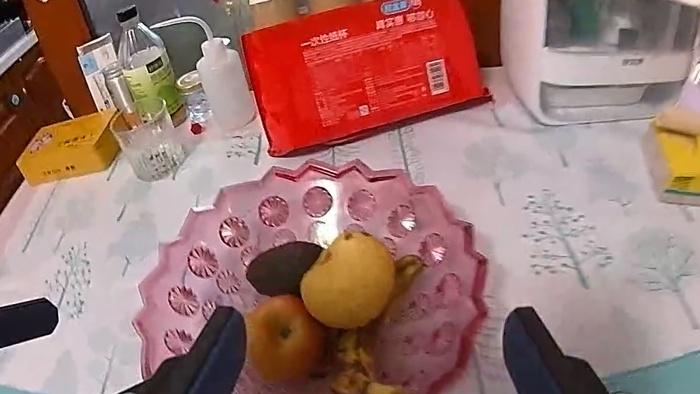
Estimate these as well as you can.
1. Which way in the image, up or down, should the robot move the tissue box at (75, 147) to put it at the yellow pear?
Down
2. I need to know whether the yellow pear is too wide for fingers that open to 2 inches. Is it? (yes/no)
Yes
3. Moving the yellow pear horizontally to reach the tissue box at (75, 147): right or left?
Left
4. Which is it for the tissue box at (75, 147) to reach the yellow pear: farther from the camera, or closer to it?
Closer
